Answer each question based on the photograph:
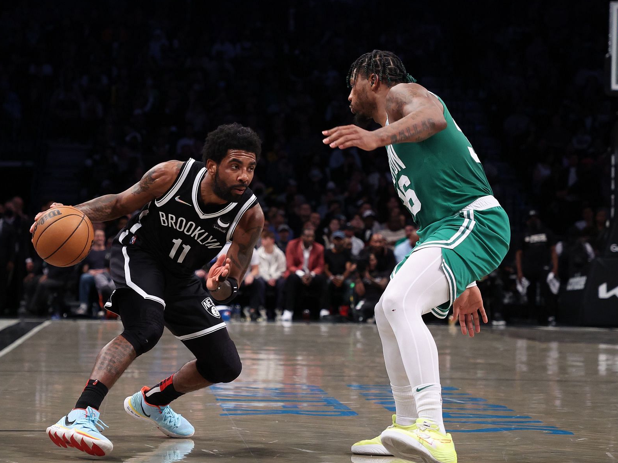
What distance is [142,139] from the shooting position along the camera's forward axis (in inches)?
755

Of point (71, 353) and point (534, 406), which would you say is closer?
point (534, 406)

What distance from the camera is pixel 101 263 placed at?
14572 millimetres

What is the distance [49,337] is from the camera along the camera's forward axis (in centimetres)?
1037

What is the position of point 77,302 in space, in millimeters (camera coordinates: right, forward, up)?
(-3830, 14804, -1168)

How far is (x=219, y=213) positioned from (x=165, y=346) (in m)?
5.58

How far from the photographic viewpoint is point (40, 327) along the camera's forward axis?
1185cm

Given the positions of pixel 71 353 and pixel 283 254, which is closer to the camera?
pixel 71 353

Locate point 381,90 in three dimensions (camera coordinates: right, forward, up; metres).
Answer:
(0.34, 4.19, 0.65)

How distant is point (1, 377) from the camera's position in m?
6.72

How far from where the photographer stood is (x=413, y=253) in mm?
3998

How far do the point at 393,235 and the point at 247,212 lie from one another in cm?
1102

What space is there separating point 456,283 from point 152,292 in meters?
1.46

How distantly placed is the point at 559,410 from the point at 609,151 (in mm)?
10294

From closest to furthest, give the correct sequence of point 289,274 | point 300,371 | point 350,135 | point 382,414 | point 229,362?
point 350,135, point 229,362, point 382,414, point 300,371, point 289,274

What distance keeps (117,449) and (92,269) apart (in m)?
10.8

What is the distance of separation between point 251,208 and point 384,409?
1.73 m

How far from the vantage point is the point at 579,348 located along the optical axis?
10.2 meters

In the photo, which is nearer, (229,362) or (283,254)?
(229,362)

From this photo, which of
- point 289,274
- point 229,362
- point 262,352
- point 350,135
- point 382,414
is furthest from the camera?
point 289,274

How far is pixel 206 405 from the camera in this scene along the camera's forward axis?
5627mm

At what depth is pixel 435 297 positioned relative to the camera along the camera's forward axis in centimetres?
391

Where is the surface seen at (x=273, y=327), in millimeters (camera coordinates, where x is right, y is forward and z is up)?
(-499, 12760, -1362)
